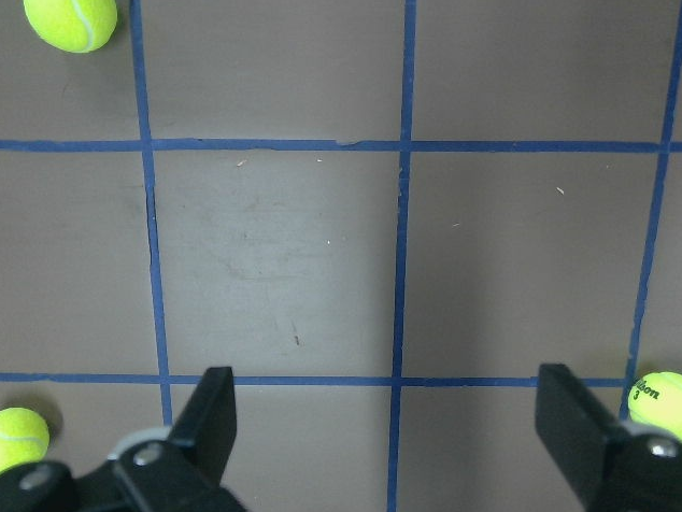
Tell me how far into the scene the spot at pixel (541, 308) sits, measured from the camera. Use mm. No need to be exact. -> 493 mm
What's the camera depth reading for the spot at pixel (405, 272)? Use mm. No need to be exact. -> 486 mm
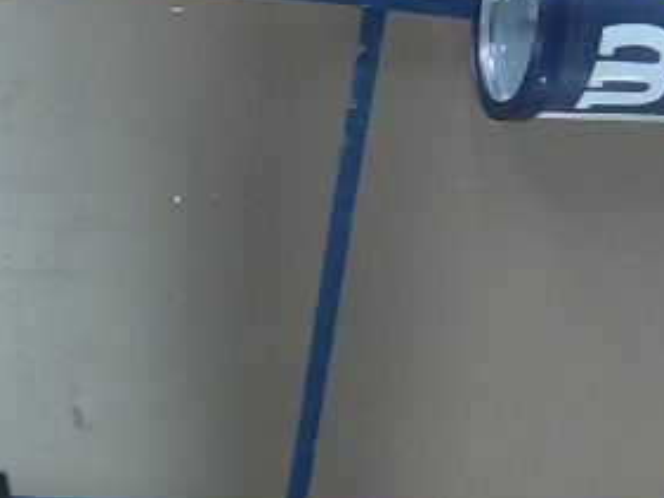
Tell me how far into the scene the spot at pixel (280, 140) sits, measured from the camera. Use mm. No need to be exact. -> 452 mm
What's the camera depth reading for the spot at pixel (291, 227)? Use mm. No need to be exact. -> 463 mm
